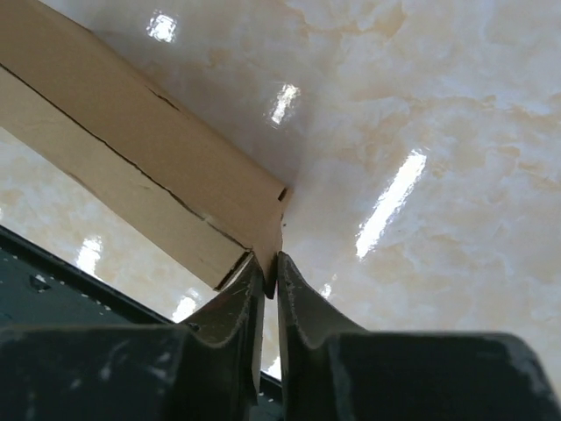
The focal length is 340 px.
Is the spot at pixel (387, 259) less than 5.2 inches away from where the picture was taken?
(1) Yes
(2) No
=> (2) No
Is the spot at pixel (253, 147) less than 20 inches away from where the picture was taken?
(1) No
(2) Yes
=> (2) Yes
Is the spot at pixel (503, 310) less than 13 inches away from where the picture was taken?
(1) Yes
(2) No
=> (1) Yes
Is the spot at pixel (490, 100) less than 19 inches away from where the picture was taken?
(1) Yes
(2) No
=> (1) Yes
Is the spot at pixel (202, 57) less than 16 inches away from where the picture was taken?
(1) Yes
(2) No
=> (1) Yes
Is the spot at pixel (553, 119) less than 20 inches away from where the picture was taken?
(1) Yes
(2) No
=> (1) Yes
So is the spot at pixel (507, 121) further from the camera than 20 inches, would you say?
(1) No
(2) Yes
=> (1) No
From the spot at pixel (553, 119), how far is the spot at pixel (503, 310)?
(1) 2.4 inches
(2) 5.3 inches
(3) 11.6 inches
(4) 1.1 inches
=> (2) 5.3 inches
